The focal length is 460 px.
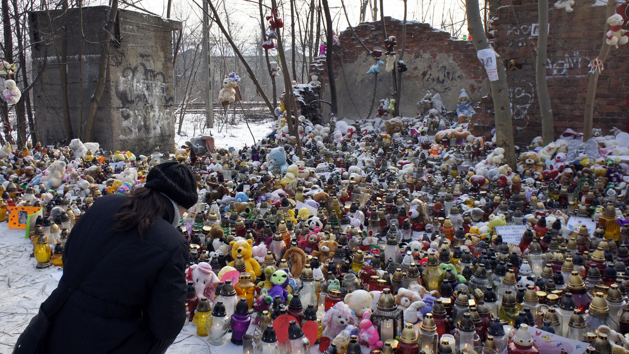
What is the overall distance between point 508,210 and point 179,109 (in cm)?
1740

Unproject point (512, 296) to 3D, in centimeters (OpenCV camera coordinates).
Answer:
(119, 71, 277)

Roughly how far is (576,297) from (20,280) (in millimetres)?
4074

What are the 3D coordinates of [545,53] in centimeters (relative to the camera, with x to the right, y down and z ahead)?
(321, -171, 642)

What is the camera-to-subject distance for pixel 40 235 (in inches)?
158

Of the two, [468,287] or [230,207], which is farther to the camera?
[230,207]

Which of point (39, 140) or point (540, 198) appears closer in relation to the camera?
point (540, 198)

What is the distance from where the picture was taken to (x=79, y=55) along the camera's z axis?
29.1ft

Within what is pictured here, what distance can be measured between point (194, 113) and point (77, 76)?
1147cm

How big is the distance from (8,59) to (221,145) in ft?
16.8

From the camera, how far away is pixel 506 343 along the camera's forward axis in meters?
2.47

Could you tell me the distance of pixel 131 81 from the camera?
9.62m

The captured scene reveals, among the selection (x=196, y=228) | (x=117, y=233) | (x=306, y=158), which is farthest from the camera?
(x=306, y=158)

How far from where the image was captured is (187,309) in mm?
3031

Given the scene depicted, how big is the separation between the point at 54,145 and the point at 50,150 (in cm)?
225

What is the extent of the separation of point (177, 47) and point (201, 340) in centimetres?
1028

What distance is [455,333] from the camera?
2510 millimetres

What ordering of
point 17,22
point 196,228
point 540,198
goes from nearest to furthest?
1. point 196,228
2. point 540,198
3. point 17,22

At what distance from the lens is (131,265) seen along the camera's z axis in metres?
1.74

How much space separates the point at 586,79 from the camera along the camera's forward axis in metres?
7.18

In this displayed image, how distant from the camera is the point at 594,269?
290 centimetres

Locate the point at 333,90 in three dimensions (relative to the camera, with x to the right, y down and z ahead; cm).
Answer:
(47, -216, 1155)

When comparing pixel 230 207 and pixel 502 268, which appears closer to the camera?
pixel 502 268
